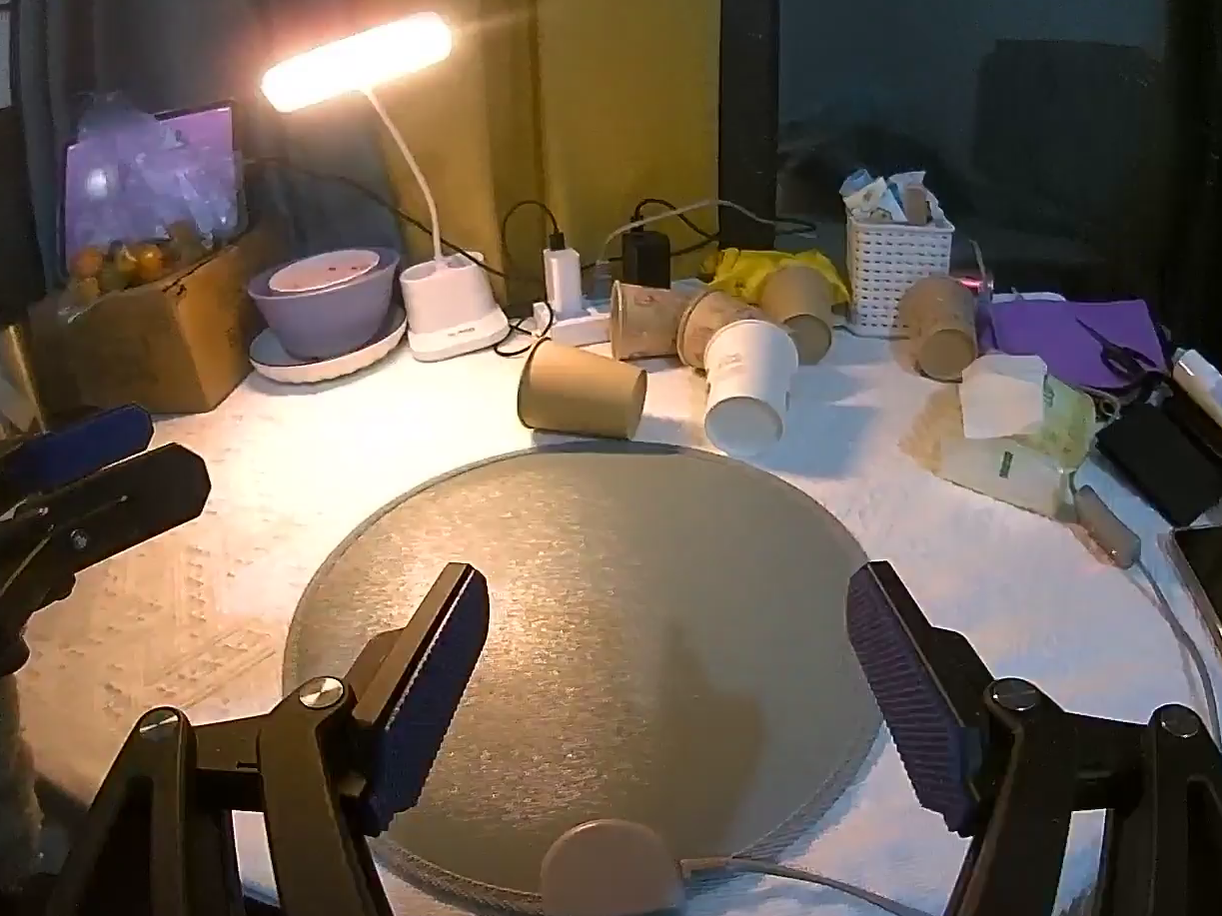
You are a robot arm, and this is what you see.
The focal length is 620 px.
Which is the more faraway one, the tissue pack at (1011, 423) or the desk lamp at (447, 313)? The desk lamp sits farther back.
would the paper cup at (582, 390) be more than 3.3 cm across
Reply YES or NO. YES
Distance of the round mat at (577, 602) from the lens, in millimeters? The depth is 290 mm.
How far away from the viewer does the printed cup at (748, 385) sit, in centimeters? 38.8 cm.
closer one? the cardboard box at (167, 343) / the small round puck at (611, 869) The small round puck is nearer the lens.
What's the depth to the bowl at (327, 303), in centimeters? Maybe 49.1 cm.
